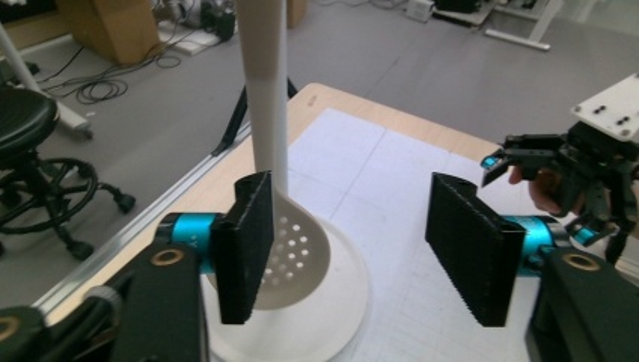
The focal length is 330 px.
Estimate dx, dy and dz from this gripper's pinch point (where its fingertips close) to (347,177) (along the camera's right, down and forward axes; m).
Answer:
(0.035, -0.014, 0.420)

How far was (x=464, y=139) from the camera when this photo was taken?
65.7cm

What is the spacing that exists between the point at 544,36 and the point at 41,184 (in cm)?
363.8

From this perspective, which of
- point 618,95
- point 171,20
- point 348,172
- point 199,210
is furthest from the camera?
point 171,20

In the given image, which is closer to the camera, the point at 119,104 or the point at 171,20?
the point at 119,104

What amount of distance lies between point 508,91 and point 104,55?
8.393 feet

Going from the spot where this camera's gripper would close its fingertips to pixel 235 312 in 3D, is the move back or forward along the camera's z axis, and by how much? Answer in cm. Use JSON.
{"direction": "back", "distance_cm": 3.5}

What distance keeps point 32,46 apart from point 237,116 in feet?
5.363

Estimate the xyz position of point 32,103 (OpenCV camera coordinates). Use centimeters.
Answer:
(-82.1, -22.2, 92.7)

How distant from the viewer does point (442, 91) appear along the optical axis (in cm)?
204.5

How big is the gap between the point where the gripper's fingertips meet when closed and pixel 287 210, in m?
0.130

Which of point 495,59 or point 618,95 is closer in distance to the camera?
point 618,95

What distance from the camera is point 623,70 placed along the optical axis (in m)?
2.504

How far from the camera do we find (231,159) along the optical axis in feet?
1.867

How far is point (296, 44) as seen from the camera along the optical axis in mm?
2341

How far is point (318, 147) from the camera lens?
22.81 inches

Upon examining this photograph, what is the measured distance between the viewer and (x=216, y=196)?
503 millimetres

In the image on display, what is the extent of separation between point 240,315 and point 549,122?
2308 mm

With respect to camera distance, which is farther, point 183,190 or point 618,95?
point 183,190

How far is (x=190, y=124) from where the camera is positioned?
1626mm

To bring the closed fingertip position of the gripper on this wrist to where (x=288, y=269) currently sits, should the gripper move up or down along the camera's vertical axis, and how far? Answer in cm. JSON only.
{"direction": "down", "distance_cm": 5.8}

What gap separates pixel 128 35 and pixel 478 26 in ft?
8.990

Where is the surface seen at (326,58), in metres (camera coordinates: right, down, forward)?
(0.044, -0.839, 2.228)

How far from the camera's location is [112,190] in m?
1.186

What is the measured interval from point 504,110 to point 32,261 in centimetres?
233.5

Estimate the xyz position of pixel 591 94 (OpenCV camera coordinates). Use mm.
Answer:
(1836, -587, 2192)

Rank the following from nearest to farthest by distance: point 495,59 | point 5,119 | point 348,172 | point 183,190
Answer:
point 348,172, point 5,119, point 183,190, point 495,59
